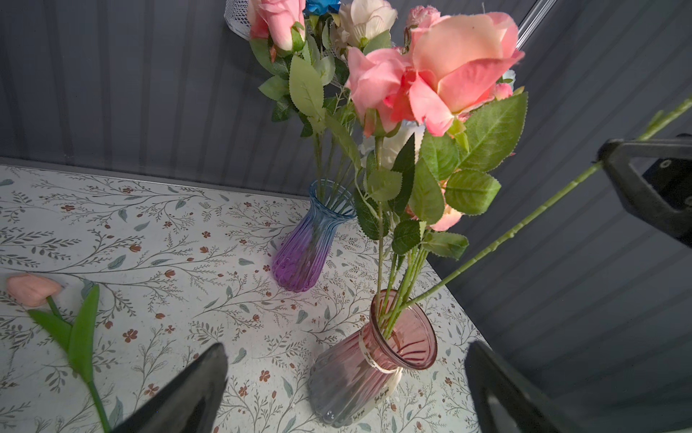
Working rightmost-first in the camera view, which should be grasped before the other, the stem at x=90, y=384 or the vase at x=356, y=372? Answer: The vase.
If this photo were flipped horizontally, left to right, would the vase at x=356, y=372 be on the right or left side of the stem at x=90, y=384? Answer: Left.
